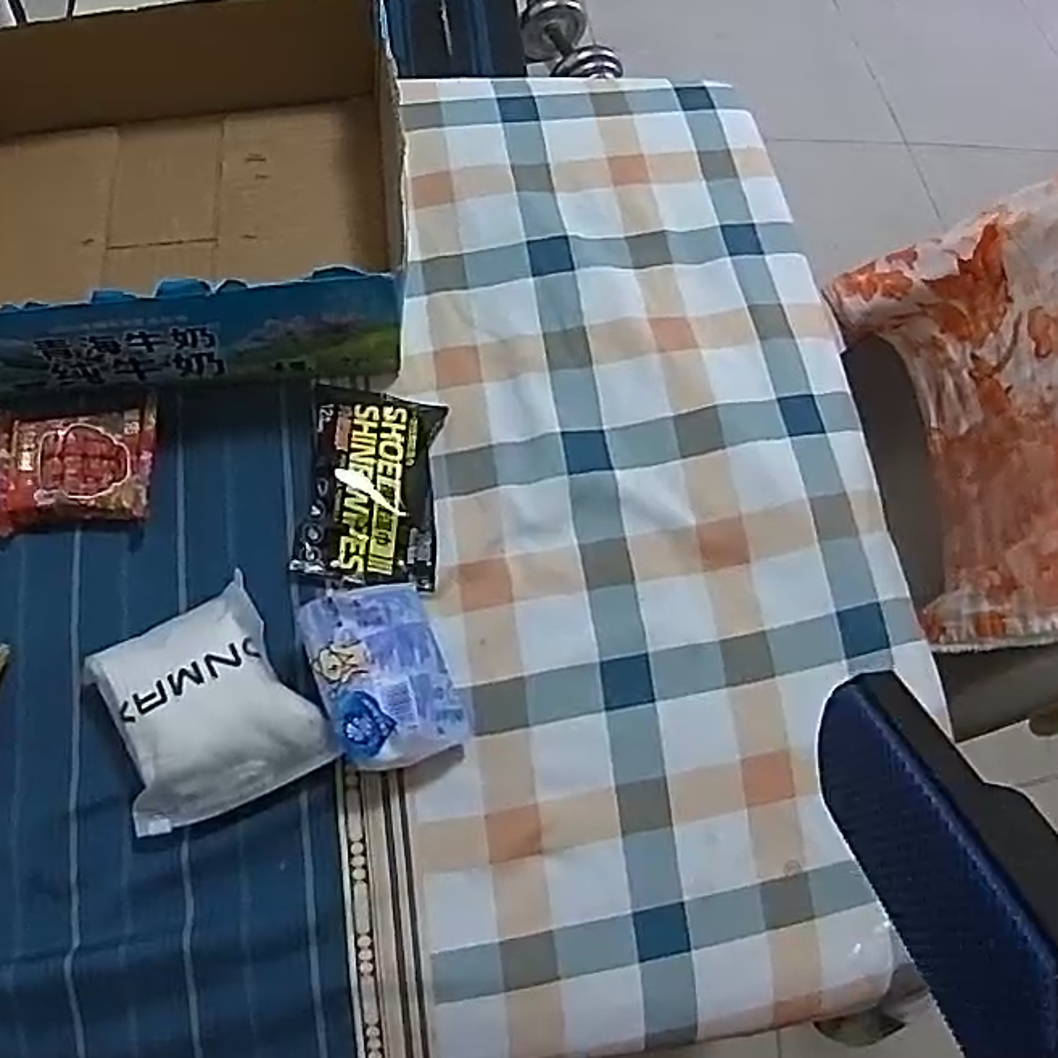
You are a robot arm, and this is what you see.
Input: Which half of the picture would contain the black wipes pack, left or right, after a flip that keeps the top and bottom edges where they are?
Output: right
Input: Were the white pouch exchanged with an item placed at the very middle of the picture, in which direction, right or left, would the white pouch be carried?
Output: right
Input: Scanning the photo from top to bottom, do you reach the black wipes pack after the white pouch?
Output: no
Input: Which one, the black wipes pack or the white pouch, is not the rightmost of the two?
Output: the white pouch
